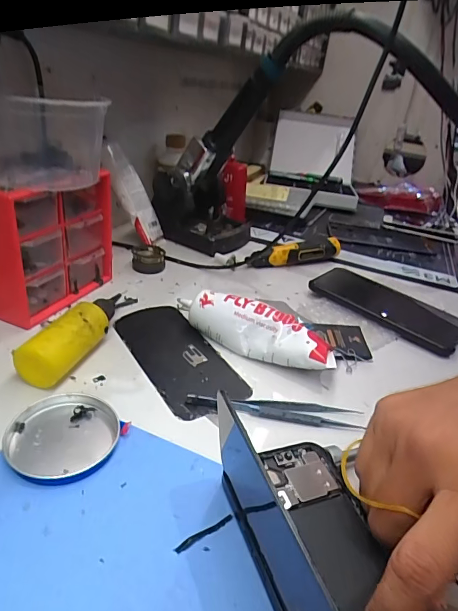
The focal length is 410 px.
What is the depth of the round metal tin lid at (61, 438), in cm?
25.6
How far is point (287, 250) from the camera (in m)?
0.545
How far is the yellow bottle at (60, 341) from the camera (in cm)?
34.6
